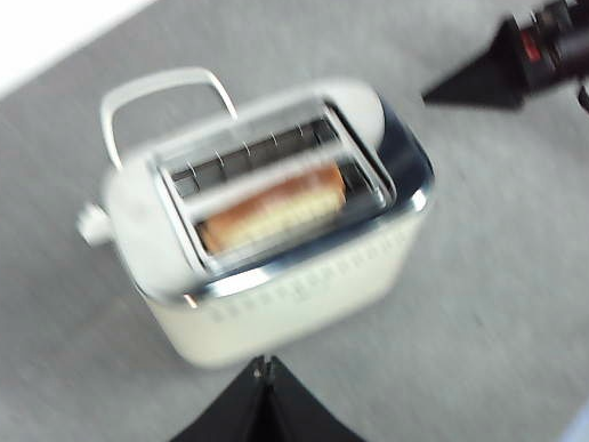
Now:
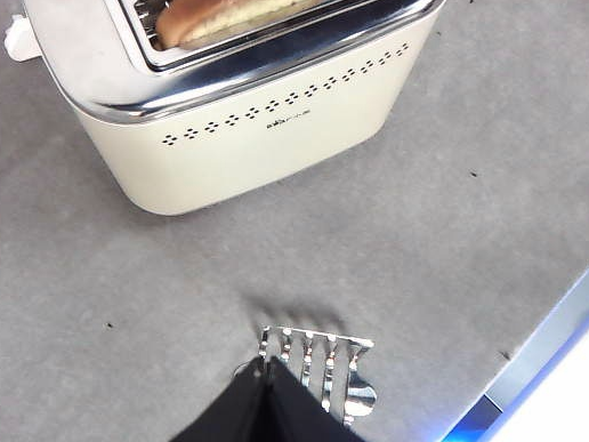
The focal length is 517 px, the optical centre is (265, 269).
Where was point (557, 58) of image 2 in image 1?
[542, 218]
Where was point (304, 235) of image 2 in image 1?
[330, 381]
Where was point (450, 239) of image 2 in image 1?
[463, 381]
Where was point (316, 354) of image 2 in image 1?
out of view
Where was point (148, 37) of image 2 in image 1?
[202, 244]
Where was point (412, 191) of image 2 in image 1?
[424, 338]
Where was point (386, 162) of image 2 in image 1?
[399, 313]
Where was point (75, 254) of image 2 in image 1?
[131, 403]
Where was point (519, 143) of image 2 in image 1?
[517, 293]
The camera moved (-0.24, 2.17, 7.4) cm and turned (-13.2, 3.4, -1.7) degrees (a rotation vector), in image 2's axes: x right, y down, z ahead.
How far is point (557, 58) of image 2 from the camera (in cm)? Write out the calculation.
Same point in image 1: (542, 218)
Lens distortion: small
Corrected for the turn = (542, 218) rotated by (13.2, -3.4, 1.7) degrees = (519, 104)
Parallax in y = 104 - 58 = 46 px
Pixels from centre = 104 - 269 = -165 px
Depth = (focal length · move down - pixels from centre · move ahead) / parallax = (517 · 2.17 - (-165) · 7.4) / 46 = (1121.89 - (-1221)) / 46 = 2342.89 / 46 = 50.9 cm
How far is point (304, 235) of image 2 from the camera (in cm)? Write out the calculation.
Same point in image 1: (330, 381)
Lens distortion: small
Corrected for the turn = (330, 381) rotated by (13.2, -3.4, 1.7) degrees = (296, 261)
Parallax in y = 261 - 235 = 26 px
Pixels from centre = 261 - 269 = -8 px
Depth = (focal length · move down - pixels from centre · move ahead) / parallax = (517 · 2.17 - (-8) · 7.4) / 26 = (1121.89 - (-59.2)) / 26 = 1181.09 / 26 = 45.4 cm
